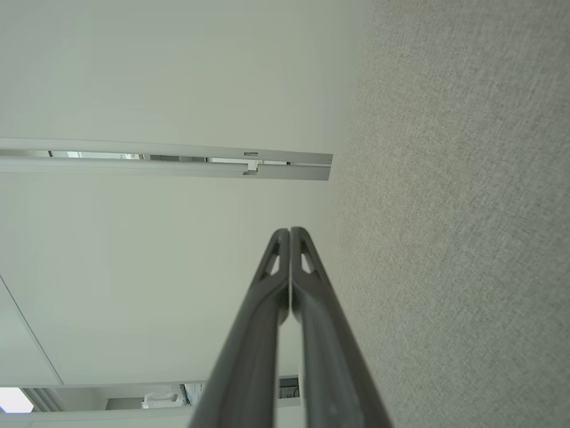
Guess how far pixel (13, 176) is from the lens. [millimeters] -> ~719 millimeters
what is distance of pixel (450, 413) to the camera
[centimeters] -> ~18.3 centimeters
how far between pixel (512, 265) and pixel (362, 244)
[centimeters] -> ~16.3 centimeters
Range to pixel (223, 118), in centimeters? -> ~70.4 centimeters
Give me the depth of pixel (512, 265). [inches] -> ~5.7 inches
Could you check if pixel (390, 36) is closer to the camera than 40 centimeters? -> Yep
